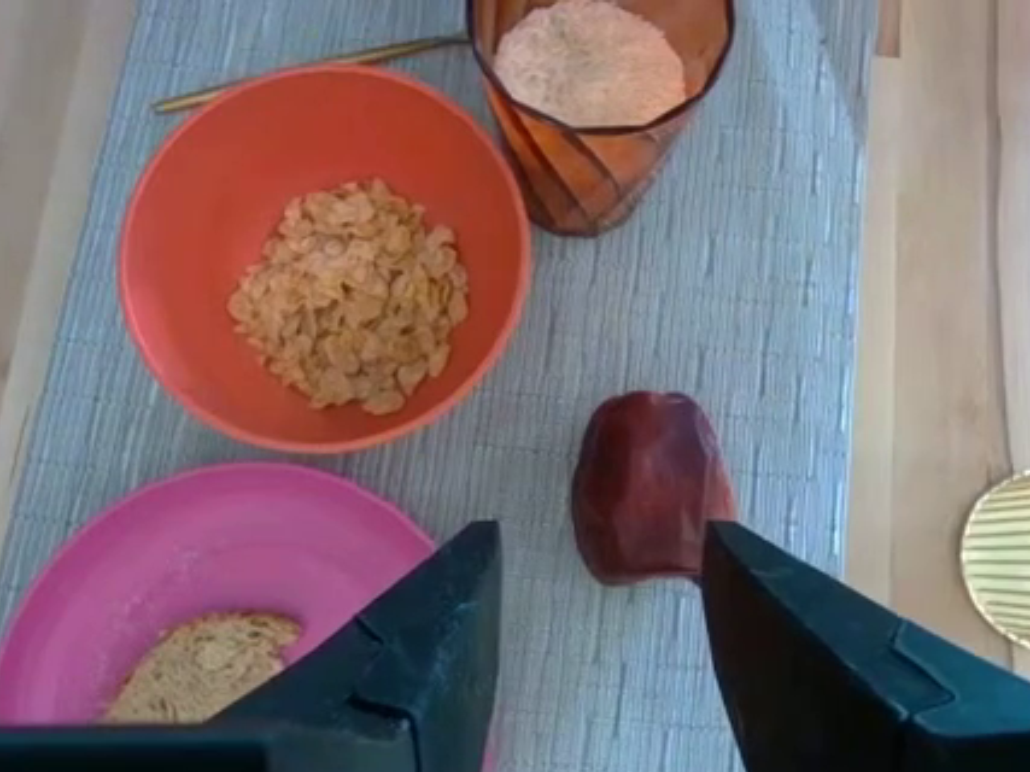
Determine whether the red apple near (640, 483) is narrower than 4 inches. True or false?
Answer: True.
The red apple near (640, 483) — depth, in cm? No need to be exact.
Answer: 29 centimeters.
